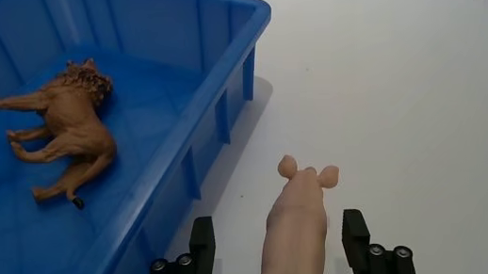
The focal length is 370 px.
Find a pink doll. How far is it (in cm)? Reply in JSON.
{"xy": [299, 208], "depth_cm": 17.3}
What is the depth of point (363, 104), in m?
0.294
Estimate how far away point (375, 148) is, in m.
0.264
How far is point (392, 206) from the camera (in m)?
0.231
